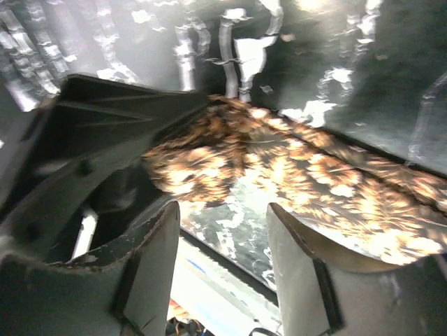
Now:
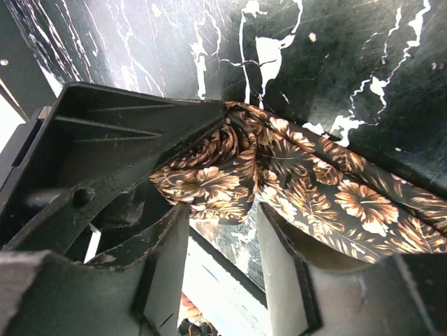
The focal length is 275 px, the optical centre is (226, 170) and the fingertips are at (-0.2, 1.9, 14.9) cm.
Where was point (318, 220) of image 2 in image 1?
[296, 192]
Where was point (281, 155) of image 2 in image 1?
[259, 139]
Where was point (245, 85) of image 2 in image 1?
[225, 82]
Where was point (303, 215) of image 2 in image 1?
[283, 190]
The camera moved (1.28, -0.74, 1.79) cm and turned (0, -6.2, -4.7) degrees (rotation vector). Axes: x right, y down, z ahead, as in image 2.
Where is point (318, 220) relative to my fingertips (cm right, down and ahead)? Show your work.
Match in image 1: (296, 192)
Lens distortion: small
With the camera's turn undone = (296, 192) rotated by (0, 6.2, 4.7) degrees = (327, 200)
Shift in y = 200 - 220 = -20 px
Pixels from centre = 200 - 170 = 30 px
Depth = (focal length × move down - pixels from centre × move ahead) / shift = (275 × (-0.74) - 30 × 1.79) / (-20) = (-203.5 - 53.7) / (-20) = -257.2 / (-20) = 12.9 cm
Right of the camera = (x - centre x) × depth / focal length = (318 - 226) × 12.9 / 275 = 4.3 cm
Down from the camera = (y - centre y) × depth / focal length = (220 - 170) × 12.9 / 275 = 2.3 cm
Offset = (right, down, depth) - fingertips = (4.3, 2.3, 12.9) - (-0.2, 1.9, 14.9) = (4.5, 0.4, -2.0) cm
Would closing now pinch that exact spot? maybe
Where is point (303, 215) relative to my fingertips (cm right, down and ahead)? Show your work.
Match in image 1: (283, 190)
Lens distortion: small
With the camera's turn undone = (283, 190) rotated by (0, 6.2, 4.7) degrees = (313, 197)
Shift in y = 197 - 215 = -18 px
Pixels from centre = 197 - 170 = 27 px
Depth = (focal length × move down - pixels from centre × move ahead) / shift = (275 × (-0.74) - 27 × 1.79) / (-18) = (-203.5 - 48.33) / (-18) = -251.83 / (-18) = 14.0 cm
Right of the camera = (x - centre x) × depth / focal length = (303 - 226) × 14.0 / 275 = 3.9 cm
Down from the camera = (y - centre y) × depth / focal length = (215 - 170) × 14.0 / 275 = 2.3 cm
Offset = (right, down, depth) - fingertips = (3.9, 2.3, 14.0) - (-0.2, 1.9, 14.9) = (4.1, 0.4, -0.9) cm
Would closing now pinch that exact spot? maybe
